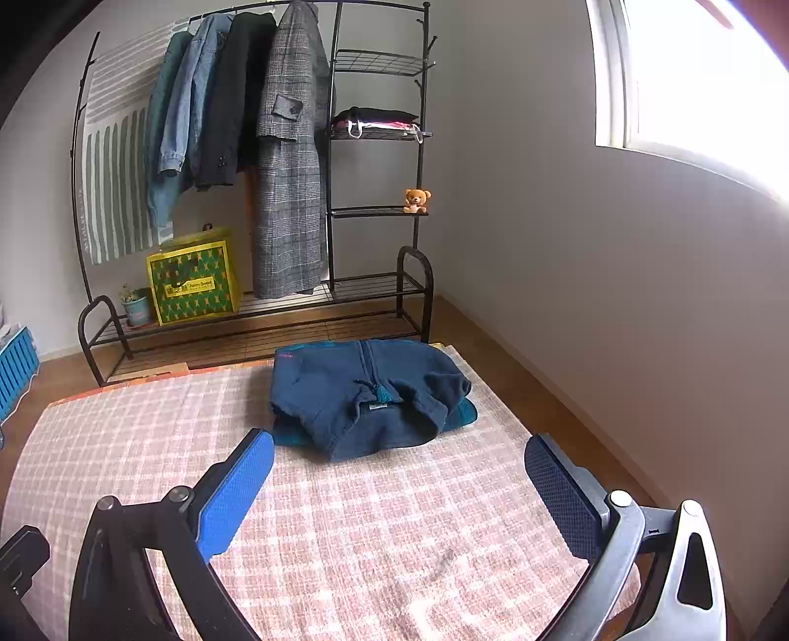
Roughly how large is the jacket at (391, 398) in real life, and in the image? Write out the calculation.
Real size ≈ 27.4 cm
Endpoints: (271, 405), (467, 394)
Size in the image = √((467 − 271)² + (405 − 394)²) = 196 px
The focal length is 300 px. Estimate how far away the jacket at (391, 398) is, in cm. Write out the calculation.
Distance from the camera = focal length × real size ÷ size in the image = 300 × 27.4 ÷ 196 = 41.9 cm
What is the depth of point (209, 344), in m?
1.125
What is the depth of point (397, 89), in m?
1.079
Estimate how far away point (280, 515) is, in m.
0.308
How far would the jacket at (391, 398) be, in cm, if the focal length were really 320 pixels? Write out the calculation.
Distance from the camera = focal length × real size ÷ size in the image = 320 × 27.4 ÷ 196 = 44.7 cm
